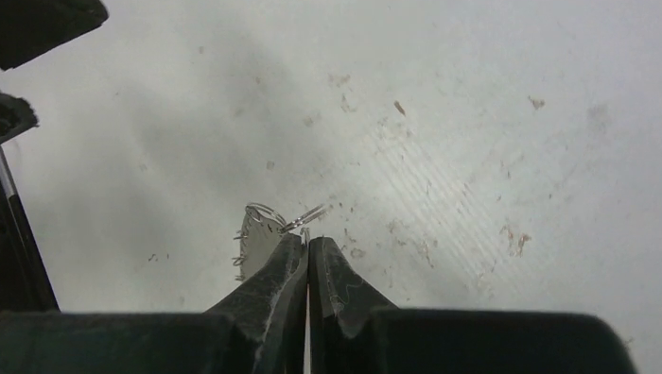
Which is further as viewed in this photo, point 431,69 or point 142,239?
point 142,239

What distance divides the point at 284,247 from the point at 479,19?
0.26m

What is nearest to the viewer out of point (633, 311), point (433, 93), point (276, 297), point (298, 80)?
point (276, 297)

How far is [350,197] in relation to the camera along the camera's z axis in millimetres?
307

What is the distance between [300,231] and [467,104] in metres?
0.15

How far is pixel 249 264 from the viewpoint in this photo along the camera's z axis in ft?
1.04

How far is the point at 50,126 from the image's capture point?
41.3cm

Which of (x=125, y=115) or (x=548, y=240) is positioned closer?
(x=548, y=240)

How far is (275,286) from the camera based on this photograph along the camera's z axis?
0.306ft

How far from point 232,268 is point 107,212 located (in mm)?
142

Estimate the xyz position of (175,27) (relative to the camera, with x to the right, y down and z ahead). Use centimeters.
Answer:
(-15.0, -15.3, 39.1)

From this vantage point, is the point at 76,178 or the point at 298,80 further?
the point at 76,178

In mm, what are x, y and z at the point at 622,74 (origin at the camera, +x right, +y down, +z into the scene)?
(191, -74, 274)

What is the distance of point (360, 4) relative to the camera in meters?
0.34

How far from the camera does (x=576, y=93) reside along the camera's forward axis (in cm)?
28.0

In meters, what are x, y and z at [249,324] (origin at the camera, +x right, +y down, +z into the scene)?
(-0.014, 0.024, 0.070)

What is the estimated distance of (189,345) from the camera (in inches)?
1.35

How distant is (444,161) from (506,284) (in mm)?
92

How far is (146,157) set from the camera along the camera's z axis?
1.210 ft

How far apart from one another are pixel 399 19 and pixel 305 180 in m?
0.15

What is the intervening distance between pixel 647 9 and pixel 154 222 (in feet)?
1.31

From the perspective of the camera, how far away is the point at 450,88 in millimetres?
304

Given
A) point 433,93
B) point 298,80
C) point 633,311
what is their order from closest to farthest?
point 633,311, point 433,93, point 298,80
